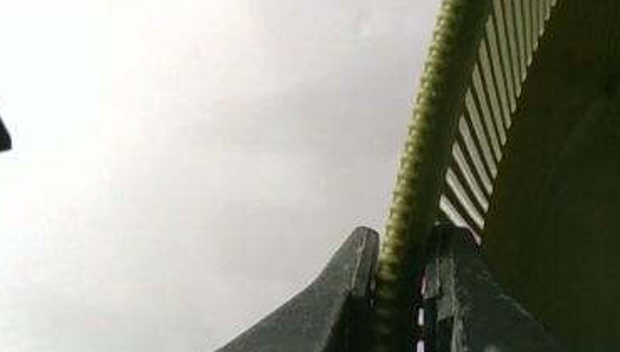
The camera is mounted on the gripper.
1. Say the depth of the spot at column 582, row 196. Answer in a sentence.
Seen from the camera, the spot at column 582, row 196 lies at a depth of 0.253 m.
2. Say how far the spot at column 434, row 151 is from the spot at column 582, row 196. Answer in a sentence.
The spot at column 434, row 151 and the spot at column 582, row 196 are 0.155 m apart.
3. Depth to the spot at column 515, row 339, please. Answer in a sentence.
Along the camera's viewing axis, the spot at column 515, row 339 is 0.082 m out.
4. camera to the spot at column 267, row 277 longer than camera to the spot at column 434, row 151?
Yes
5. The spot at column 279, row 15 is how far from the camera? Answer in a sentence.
In this image, the depth of the spot at column 279, row 15 is roughly 0.700 m.
